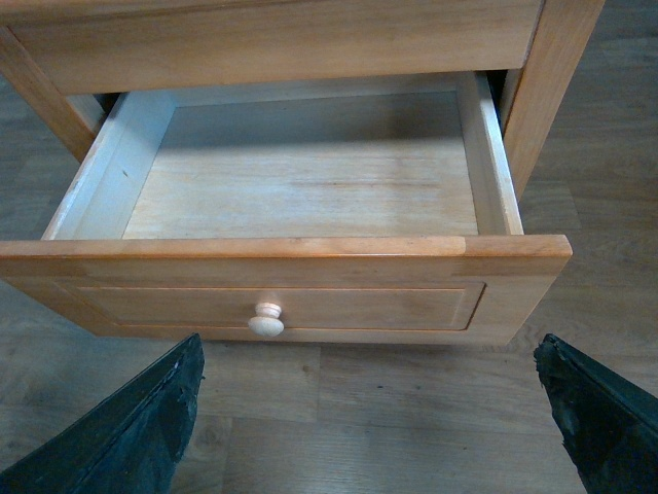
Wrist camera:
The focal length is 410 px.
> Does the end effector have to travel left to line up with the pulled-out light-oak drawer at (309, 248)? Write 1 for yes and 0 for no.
1
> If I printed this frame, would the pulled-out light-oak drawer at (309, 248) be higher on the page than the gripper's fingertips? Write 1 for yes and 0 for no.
1
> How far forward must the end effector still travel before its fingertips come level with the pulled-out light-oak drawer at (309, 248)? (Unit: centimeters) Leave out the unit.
12.9
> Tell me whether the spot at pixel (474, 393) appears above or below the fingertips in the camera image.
below
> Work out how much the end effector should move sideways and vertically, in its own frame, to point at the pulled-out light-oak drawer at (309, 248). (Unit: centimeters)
left: 2.0, down: 4.7
